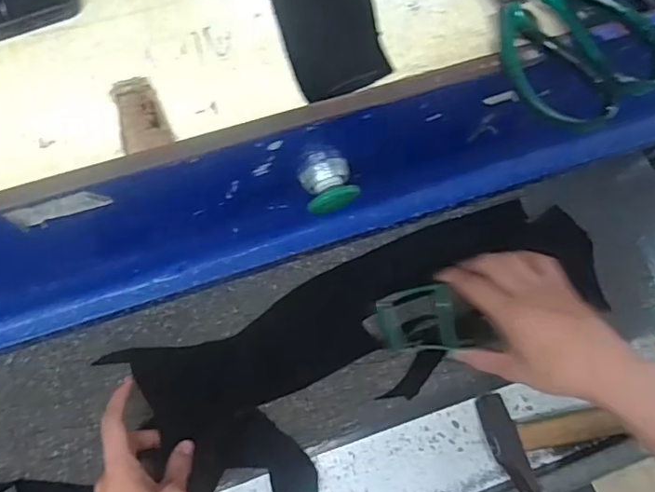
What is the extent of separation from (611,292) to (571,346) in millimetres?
251

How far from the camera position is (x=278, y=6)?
35.2cm

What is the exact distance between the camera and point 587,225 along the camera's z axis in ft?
2.20

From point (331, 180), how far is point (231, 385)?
0.27 meters

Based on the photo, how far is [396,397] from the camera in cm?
57.7

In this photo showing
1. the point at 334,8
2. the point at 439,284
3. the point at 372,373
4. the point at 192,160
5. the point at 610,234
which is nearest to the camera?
the point at 192,160

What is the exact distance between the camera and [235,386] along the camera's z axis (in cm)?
55.1

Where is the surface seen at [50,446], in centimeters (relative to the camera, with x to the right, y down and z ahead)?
(-26.8, 19.4, 50.5)

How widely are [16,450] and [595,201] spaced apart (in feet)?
2.27

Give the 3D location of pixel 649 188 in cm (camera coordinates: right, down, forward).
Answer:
(38.7, -6.9, 69.9)

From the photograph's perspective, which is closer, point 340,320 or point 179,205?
point 179,205

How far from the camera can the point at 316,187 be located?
391 millimetres

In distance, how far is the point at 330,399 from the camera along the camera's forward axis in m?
0.56

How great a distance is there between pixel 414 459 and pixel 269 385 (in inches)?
6.84

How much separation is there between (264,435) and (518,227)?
37.4 centimetres

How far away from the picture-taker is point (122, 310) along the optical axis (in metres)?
0.47

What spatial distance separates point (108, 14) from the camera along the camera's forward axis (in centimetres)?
33.4

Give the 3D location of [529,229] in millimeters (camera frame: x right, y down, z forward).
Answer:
(233, -19, 662)

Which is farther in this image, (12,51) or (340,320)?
(340,320)

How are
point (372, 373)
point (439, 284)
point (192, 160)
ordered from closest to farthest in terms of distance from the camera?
point (192, 160) → point (439, 284) → point (372, 373)

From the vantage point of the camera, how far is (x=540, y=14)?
0.37 metres

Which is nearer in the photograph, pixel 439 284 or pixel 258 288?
pixel 439 284

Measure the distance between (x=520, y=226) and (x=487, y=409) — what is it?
0.21m
